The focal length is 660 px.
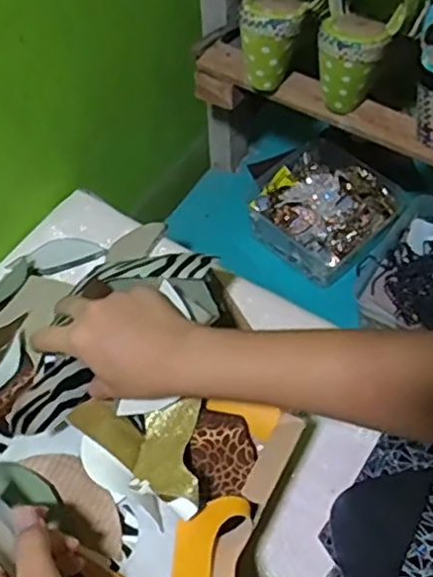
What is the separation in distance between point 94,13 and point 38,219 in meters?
0.224

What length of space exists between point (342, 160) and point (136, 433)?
0.536 m

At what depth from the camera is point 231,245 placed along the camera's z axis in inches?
34.63

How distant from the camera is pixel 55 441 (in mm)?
509

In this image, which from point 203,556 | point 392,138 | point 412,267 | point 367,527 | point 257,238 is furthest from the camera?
point 257,238

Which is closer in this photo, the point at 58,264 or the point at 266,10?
the point at 266,10

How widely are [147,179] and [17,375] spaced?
44.8 centimetres

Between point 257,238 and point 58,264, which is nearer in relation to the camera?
point 58,264

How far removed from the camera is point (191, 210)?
3.047ft

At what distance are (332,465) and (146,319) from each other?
0.251m

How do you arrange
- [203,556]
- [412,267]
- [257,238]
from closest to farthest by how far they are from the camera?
[203,556] → [412,267] → [257,238]

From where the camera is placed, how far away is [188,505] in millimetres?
444

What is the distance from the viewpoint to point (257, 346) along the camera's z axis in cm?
42.6

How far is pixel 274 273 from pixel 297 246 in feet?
0.185

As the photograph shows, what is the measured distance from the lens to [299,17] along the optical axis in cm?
59.8

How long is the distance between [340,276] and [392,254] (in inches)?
2.73

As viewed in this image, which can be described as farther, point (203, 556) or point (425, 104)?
point (425, 104)

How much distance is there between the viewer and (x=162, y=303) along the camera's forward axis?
46.6cm

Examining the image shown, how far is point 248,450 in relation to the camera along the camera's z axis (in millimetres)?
494

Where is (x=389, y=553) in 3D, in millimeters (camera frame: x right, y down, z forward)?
(143, 219, 542)

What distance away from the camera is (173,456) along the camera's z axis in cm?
47.6

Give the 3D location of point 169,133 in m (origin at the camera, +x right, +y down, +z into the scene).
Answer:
(-0.063, -0.208, 0.884)

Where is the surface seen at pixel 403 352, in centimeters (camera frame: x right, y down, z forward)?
(11.2, 3.8, 39.2)
